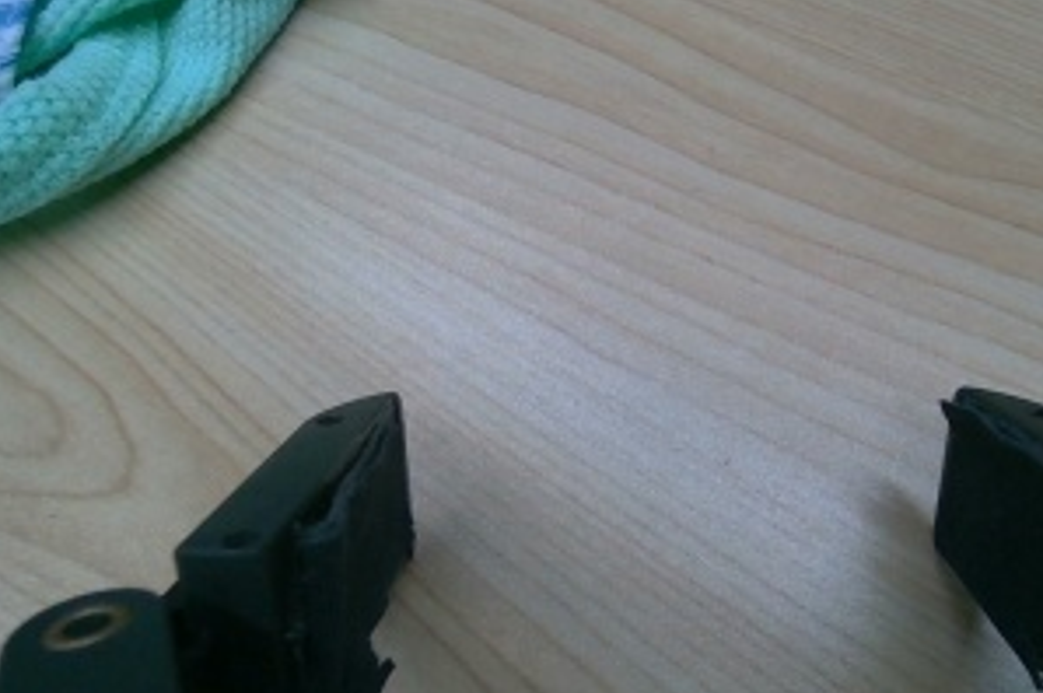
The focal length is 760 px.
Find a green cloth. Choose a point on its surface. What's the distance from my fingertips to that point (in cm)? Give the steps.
Where the fingertips would meet: pixel (671, 428), depth ≈ 11.2 cm
Green cloth: pixel (145, 36), depth ≈ 14.4 cm
Forward = object depth - fingertip depth = 14.4 - 11.2 = 3.2 cm
Right of the fingertips ≈ -9.7 cm
Down from the fingertips ≈ -7.3 cm
Total distance = √(forward² + right² + down²) = √(3.2² + (-9.7)² + (-7.3)²) = 12.6 cm
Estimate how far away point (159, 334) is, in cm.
12.4
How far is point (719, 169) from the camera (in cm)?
14.1
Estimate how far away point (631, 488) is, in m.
0.111
